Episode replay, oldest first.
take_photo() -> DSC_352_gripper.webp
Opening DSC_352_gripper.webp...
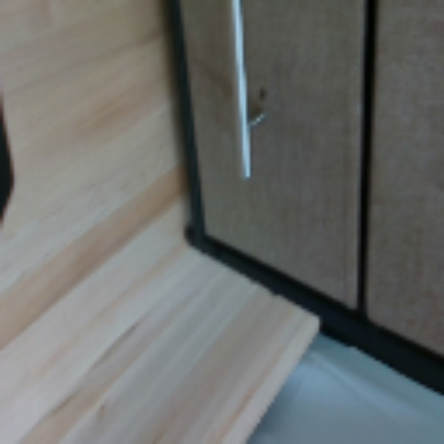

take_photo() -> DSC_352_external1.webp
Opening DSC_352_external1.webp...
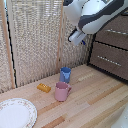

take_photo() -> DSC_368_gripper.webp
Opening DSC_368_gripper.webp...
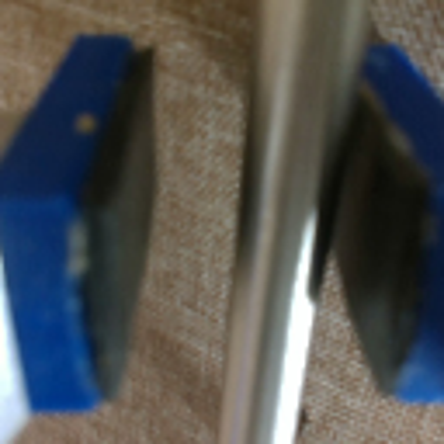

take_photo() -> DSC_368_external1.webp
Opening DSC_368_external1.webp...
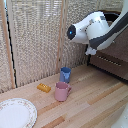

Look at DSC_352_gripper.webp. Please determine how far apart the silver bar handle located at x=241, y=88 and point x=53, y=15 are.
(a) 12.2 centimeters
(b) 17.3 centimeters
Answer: b
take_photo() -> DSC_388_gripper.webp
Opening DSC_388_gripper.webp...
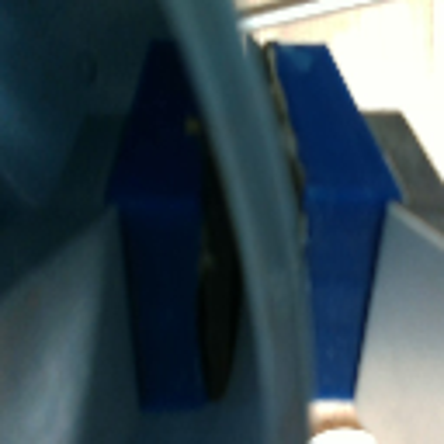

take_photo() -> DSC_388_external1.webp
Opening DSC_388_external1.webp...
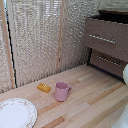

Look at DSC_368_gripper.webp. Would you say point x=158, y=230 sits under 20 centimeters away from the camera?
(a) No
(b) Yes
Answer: a
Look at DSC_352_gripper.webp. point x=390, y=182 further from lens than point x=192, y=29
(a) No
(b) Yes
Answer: a
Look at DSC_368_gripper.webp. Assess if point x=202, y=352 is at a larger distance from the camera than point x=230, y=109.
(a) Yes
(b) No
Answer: a
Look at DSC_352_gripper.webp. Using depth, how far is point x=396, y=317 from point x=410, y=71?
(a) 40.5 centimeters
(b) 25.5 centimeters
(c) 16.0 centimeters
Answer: c
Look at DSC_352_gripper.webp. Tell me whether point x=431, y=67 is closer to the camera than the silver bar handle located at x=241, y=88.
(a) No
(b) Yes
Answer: b
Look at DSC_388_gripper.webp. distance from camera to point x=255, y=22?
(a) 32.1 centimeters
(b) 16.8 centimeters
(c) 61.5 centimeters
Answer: c
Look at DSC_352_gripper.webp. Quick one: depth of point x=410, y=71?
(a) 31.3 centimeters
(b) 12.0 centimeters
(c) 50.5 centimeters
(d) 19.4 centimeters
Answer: a
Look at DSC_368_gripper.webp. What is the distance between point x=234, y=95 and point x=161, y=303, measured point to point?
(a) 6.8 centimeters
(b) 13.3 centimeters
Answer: b
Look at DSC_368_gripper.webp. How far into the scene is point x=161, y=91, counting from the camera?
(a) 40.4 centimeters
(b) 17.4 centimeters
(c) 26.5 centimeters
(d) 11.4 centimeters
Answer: c
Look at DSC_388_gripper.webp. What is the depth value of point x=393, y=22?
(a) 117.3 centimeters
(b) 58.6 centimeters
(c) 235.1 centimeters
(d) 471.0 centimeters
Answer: b
